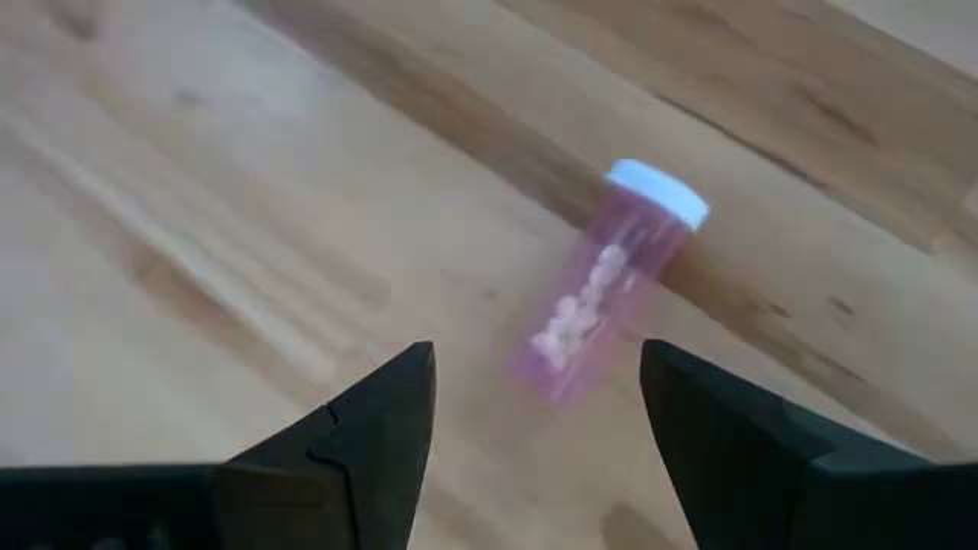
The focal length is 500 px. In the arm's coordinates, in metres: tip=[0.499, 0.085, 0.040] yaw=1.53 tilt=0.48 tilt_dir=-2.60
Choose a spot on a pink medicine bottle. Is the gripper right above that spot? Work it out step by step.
Pink medicine bottle: at (599, 286)
Spot straight below the gripper: (570, 343)
Offset right in the image ≈ 0.008 m
Offset up in the image ≈ 0.016 m
Image right, in the arm's axes = (cos(yaw), sin(yaw)) = (cos(1.53), sin(1.53)) = (0.041, 0.999)
Image up, in the arm's axes = (-sin(yaw), cos(yaw)) = (-0.999, 0.041)
Move = offset right × image right + offset up × image up = 0.008 × (0.041, 0.999) + 0.016 × (-0.999, 0.041) = (-0.016, 0.009) m
New position = tip + move = (0.499, 0.085) + (-0.016, 0.009) = (0.483, 0.094) m
Length of the move = √((-0.016)² + 0.009²) = 0.018 m
Lined up (within 0.02 m)? 0.018 < 0.02, so yes
